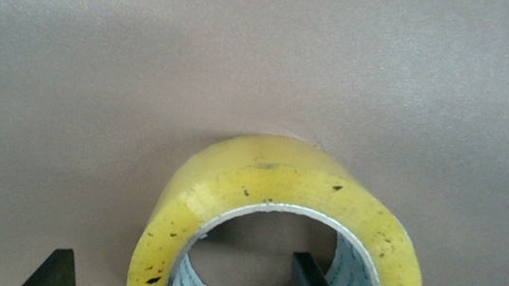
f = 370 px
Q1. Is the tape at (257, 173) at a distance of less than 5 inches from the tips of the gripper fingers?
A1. Yes

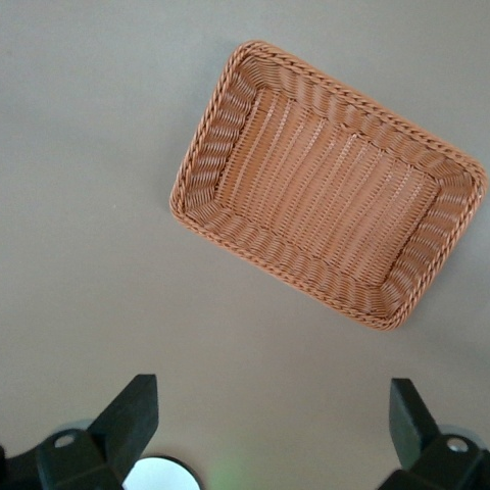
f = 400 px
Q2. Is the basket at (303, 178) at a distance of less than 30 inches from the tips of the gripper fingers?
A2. Yes

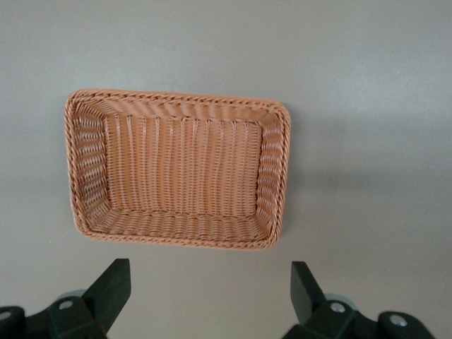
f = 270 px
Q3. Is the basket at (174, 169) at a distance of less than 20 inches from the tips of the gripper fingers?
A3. Yes

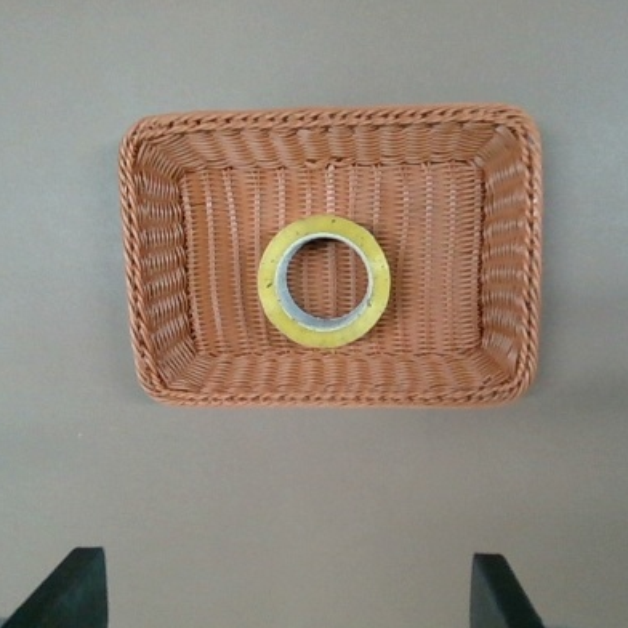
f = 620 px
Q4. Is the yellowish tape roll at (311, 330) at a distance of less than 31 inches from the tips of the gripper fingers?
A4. Yes

